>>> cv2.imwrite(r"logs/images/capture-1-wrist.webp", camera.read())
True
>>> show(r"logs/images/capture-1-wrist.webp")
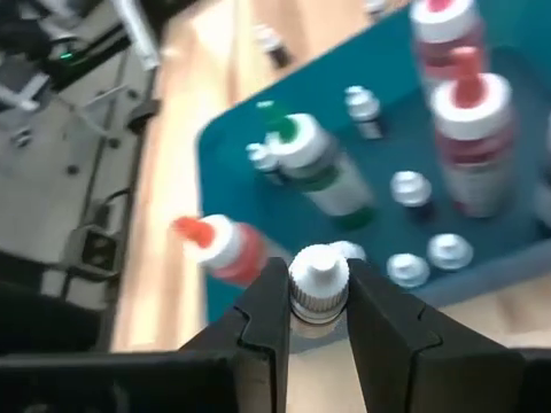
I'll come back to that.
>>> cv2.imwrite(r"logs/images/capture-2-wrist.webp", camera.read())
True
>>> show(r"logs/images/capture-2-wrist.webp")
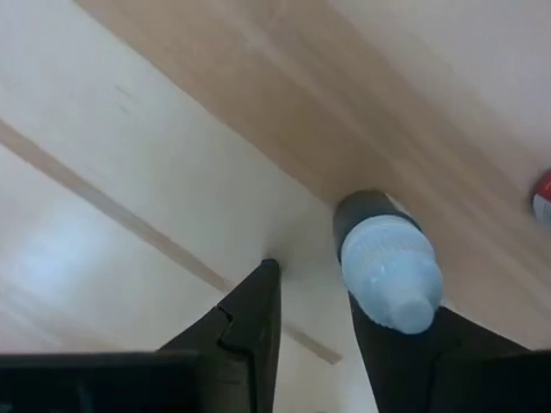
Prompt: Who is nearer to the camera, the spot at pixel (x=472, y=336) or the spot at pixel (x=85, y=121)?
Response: the spot at pixel (x=472, y=336)

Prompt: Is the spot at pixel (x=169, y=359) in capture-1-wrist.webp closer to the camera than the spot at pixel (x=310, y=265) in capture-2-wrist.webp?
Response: yes

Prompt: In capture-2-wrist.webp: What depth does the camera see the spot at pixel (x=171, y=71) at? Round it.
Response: about 0.09 metres

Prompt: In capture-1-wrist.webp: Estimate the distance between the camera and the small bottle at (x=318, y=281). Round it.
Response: about 0.09 metres

